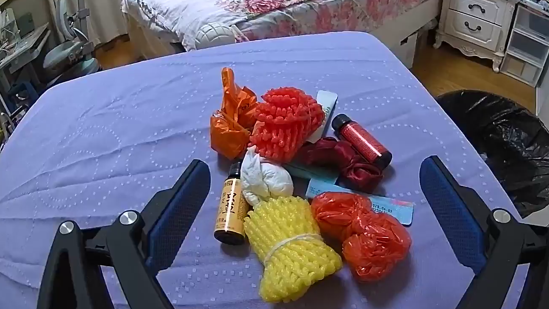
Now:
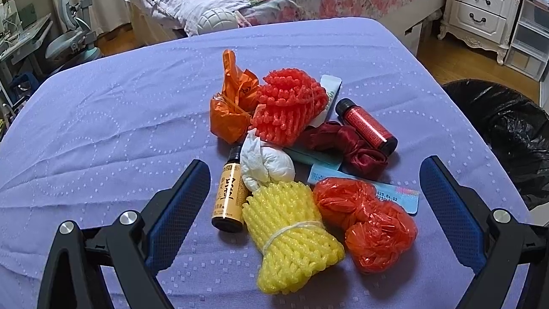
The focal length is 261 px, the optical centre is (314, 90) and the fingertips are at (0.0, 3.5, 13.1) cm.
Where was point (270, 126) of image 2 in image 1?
[268, 143]
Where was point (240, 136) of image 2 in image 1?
[240, 152]
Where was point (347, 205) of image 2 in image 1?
[343, 218]
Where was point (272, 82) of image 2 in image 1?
[270, 100]
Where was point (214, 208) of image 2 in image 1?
[216, 222]
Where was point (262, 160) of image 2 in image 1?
[262, 175]
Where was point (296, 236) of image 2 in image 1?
[295, 248]
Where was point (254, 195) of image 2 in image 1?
[255, 209]
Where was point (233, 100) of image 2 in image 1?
[232, 117]
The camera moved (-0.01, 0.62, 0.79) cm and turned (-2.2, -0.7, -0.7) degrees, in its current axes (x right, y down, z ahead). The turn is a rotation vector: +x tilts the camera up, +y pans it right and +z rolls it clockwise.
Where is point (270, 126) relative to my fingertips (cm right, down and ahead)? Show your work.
Match in image 1: (268, 143)
Lens distortion: small
Without the rotation = (268, 143) rotated by (2.2, 0.7, 0.7) degrees = (271, 132)
Shift in y = 132 − 126 = 6 px, too small to triangulate
Estimated depth ≈ 19.3 cm
Right of the camera = (x − centre x) × depth ÷ focal length = (270 − 314) × 19.3 ÷ 261 = -3.3 cm
Down from the camera = (y − centre y) × depth ÷ focal length = (126 − 90) × 19.3 ÷ 261 = 2.7 cm
From the fingertips = (right, down, depth) − fingertips = (-3.3, 2.7, 19.3) − (0.0, 3.5, 13.1) = (-3.3, -0.8, 6.2) cm
Between the fingers? no
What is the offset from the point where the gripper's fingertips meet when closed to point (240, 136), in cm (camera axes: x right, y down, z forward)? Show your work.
Match in image 1: (240, 152)
Lens distortion: small
Without the rotation = (240, 152) rotated by (2.2, 0.7, 0.7) degrees = (243, 140)
Shift in y = 140 − 136 = 4 px, too small to triangulate
Estimated depth ≈ 21.7 cm
Right of the camera ≈ -6.4 cm
Down from the camera ≈ 4.0 cm
From the fingertips = (right, down, depth) − fingertips = (-6.4, 4.0, 21.7) − (0.0, 3.5, 13.1) = (-6.4, 0.5, 8.6) cm
Between the fingers? no
